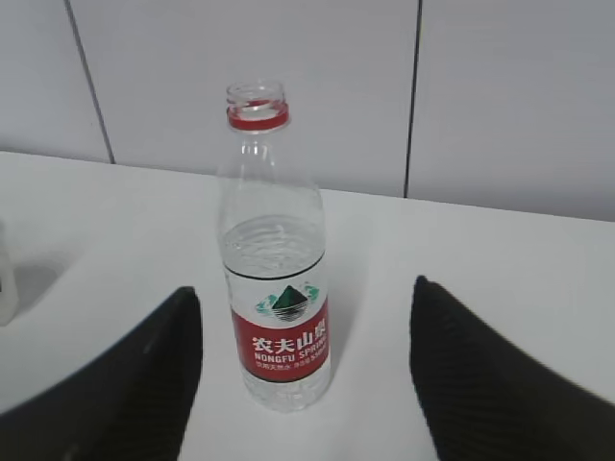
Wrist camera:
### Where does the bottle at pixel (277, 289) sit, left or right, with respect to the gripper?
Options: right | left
left

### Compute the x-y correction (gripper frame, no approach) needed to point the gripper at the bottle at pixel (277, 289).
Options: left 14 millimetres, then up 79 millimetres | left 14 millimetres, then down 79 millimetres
left 14 millimetres, then down 79 millimetres

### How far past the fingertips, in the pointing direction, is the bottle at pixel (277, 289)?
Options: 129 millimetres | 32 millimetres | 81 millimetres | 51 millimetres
129 millimetres

